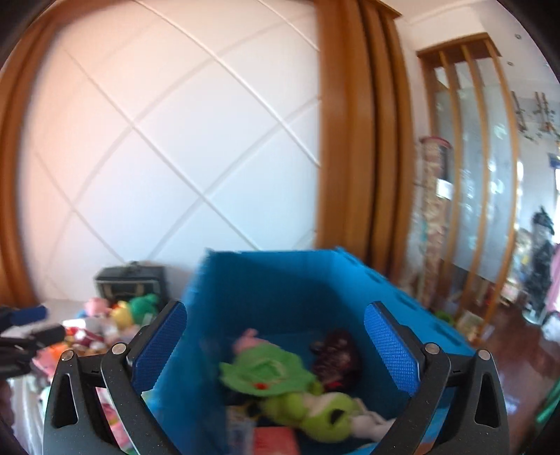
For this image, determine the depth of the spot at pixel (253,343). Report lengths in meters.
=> 0.522 m
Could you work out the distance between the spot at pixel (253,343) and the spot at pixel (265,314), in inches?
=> 5.5 in
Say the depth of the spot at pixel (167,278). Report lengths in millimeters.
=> 785 mm
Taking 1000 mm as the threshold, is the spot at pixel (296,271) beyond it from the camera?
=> No
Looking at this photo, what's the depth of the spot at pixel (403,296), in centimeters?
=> 34.6 cm
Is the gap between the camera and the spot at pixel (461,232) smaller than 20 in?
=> No
